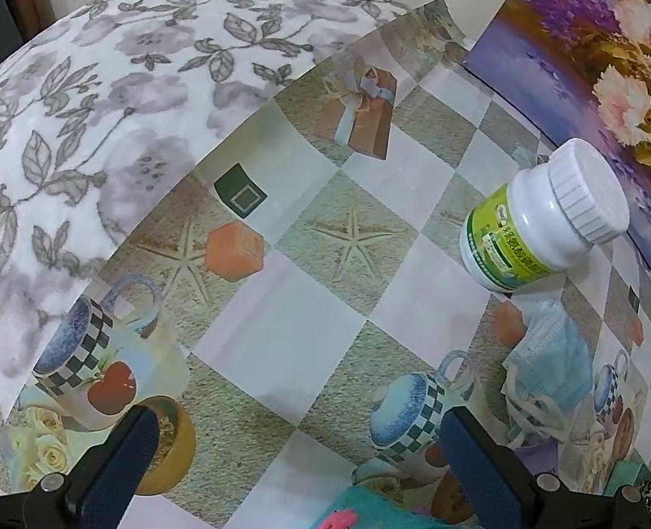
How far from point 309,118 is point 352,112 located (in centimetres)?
3.7

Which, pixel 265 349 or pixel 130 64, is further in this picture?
pixel 130 64

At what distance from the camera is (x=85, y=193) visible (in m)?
0.172

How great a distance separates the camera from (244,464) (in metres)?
0.141

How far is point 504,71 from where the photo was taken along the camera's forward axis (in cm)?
28.0

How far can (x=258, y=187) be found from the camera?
18.3 cm

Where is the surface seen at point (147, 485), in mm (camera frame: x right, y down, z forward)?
(-83, 102, 123)

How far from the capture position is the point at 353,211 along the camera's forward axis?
0.201m

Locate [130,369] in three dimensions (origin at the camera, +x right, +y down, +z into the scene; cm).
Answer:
(-9.1, 4.7, 13.8)

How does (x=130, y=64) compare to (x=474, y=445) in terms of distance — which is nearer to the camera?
(x=474, y=445)

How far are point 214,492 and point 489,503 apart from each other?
0.126 m

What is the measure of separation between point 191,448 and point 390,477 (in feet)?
0.342

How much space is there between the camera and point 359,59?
232mm

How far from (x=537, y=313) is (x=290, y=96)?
0.710 feet

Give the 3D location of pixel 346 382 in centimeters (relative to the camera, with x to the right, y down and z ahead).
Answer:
(1.1, 5.9, 16.9)

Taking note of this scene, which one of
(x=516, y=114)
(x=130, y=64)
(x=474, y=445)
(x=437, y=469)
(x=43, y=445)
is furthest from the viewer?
(x=516, y=114)

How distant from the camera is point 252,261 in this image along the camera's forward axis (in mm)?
173

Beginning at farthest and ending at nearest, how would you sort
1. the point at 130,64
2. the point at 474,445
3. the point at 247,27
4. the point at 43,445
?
the point at 247,27, the point at 130,64, the point at 43,445, the point at 474,445

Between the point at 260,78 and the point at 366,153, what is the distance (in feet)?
0.331

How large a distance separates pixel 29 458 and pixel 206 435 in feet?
0.327

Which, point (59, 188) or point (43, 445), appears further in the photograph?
point (59, 188)

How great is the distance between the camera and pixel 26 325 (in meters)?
0.138

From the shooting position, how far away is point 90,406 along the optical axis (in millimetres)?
125
